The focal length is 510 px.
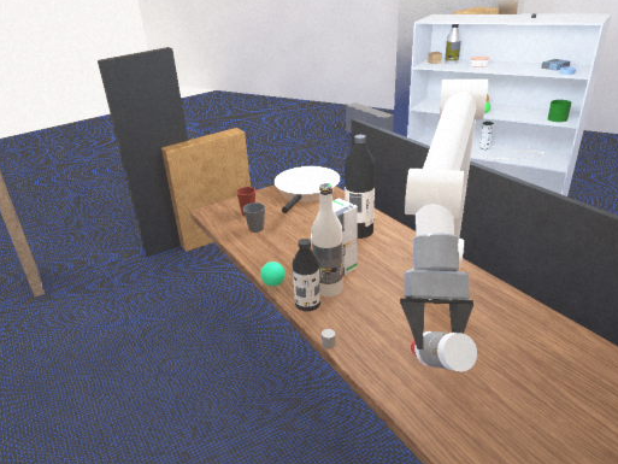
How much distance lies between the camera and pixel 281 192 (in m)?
1.843

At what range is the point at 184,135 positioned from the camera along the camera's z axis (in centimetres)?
256.2

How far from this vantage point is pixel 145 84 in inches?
92.59

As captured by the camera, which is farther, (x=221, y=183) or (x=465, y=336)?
(x=221, y=183)

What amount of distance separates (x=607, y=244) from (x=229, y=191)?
6.097 ft

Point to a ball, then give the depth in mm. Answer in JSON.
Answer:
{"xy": [272, 274], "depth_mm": 1347}

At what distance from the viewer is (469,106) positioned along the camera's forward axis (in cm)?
97.2

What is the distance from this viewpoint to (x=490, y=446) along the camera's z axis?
94.2 centimetres

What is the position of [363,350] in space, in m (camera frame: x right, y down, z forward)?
(0.122, 0.268, 1.164)

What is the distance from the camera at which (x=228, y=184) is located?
2733 millimetres

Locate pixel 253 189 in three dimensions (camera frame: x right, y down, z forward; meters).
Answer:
(-0.191, -0.145, 1.740)

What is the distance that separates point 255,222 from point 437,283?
0.912m

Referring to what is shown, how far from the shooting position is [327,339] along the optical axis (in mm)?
1155

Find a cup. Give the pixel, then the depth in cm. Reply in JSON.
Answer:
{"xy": [254, 216], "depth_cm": 160.8}

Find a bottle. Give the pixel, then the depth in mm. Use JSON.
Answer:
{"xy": [447, 351], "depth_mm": 732}

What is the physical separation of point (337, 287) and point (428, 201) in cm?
57.5

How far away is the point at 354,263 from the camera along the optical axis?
1433 millimetres

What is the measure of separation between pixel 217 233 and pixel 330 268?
20.25 inches

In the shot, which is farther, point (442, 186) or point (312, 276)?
point (312, 276)

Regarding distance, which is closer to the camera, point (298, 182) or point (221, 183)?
point (298, 182)
